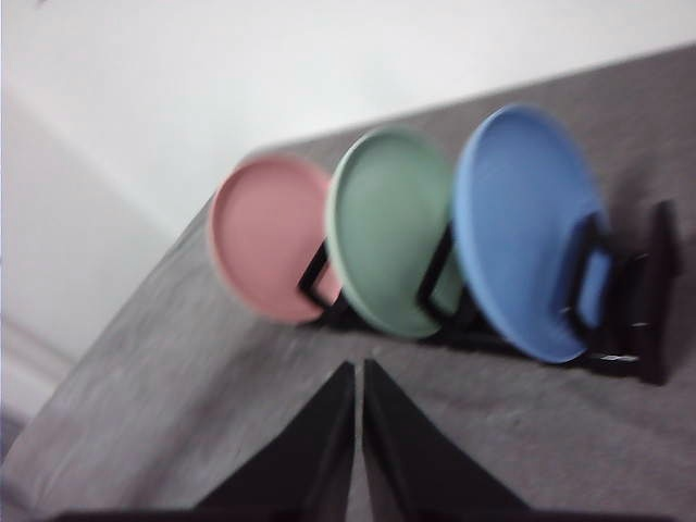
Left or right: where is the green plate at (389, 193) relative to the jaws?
Right
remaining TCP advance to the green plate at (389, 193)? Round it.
35 centimetres
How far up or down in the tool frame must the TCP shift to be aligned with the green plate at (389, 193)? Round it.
Down: 4 centimetres
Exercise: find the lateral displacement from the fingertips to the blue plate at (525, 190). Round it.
Right: 14 centimetres
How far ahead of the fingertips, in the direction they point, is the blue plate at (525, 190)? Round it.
30 centimetres
